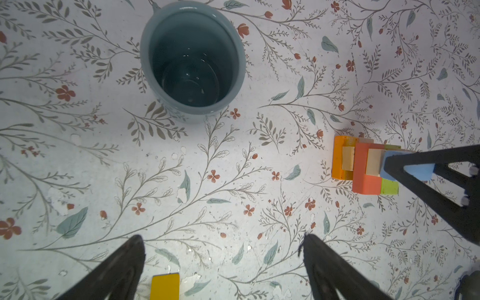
Operator: Determine where the teal cup lies with respect to the gripper's fingertips, reporting x, y, z in metres with camera axes x right, y down, z forward.
Robot: -0.034, -0.144, 0.081
